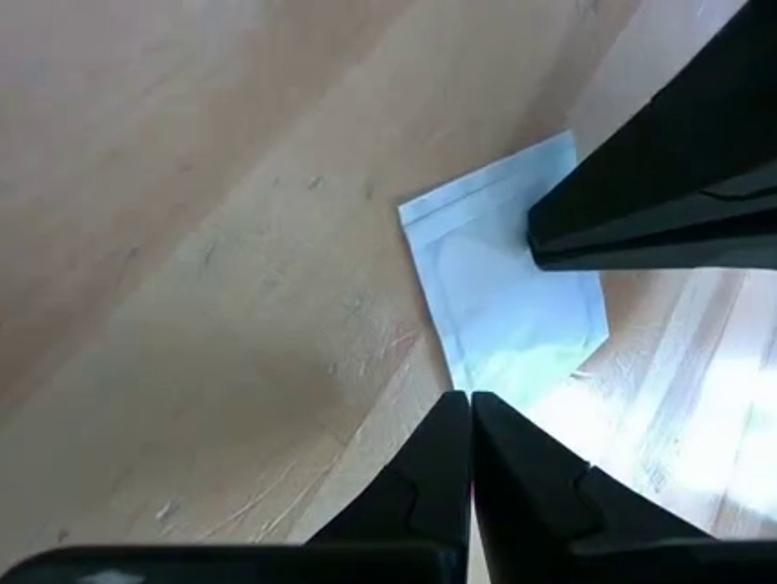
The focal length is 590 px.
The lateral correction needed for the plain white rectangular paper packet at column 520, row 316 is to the right.
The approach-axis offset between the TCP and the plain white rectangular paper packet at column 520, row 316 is 1.3 in.
